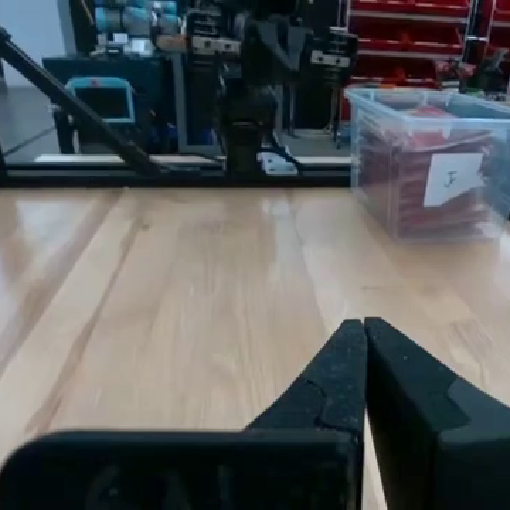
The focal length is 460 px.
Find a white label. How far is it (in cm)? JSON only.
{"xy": [456, 177], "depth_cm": 50.7}
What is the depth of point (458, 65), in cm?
316.7
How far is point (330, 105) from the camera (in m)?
4.672
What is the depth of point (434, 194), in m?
0.514
